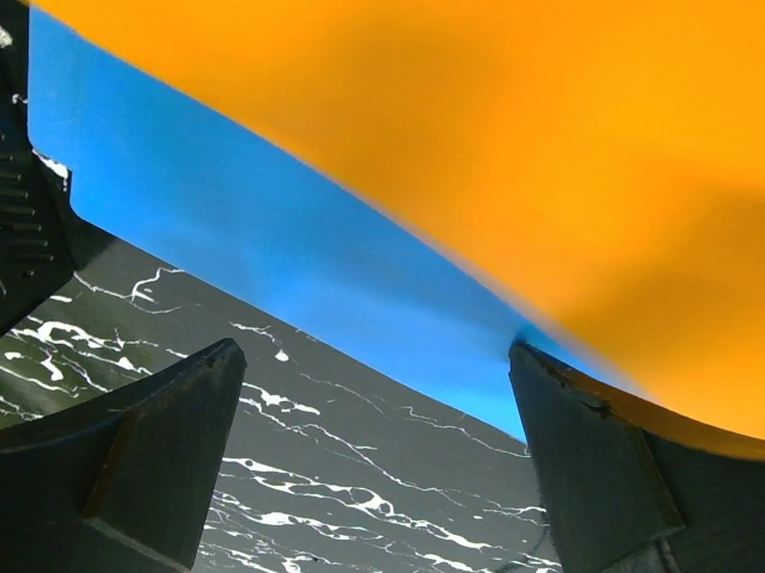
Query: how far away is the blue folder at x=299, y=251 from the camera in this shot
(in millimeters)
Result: Close to 144 millimeters.
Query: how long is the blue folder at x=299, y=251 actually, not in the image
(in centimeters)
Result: I'd put the blue folder at x=299, y=251 at 16.5 centimeters.
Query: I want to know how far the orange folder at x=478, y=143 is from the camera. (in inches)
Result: I'd say 4.4 inches.
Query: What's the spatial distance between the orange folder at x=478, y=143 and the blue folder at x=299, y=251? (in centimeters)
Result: My estimate is 6.3 centimeters.
